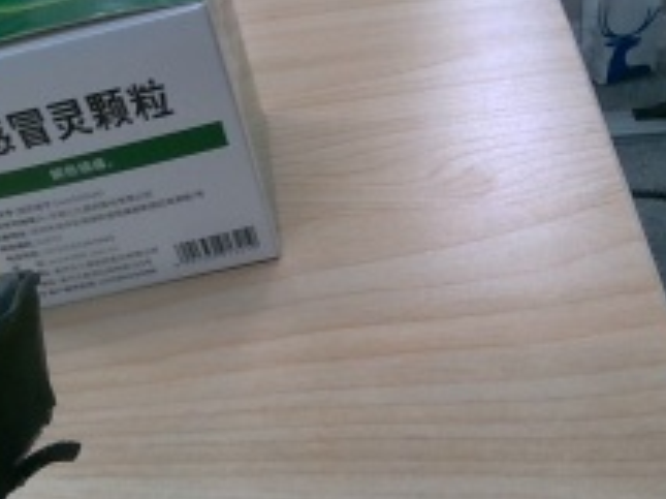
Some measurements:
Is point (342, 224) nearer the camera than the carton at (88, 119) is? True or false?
False

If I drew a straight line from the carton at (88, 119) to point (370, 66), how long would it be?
14.0 centimeters

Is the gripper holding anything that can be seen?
No, nothing can be seen held in the gripper.

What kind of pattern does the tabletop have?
Light wood grain

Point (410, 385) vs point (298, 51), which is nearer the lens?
Point (410, 385)

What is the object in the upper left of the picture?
It is a medicine box with Chinese writing and a barcode on it.

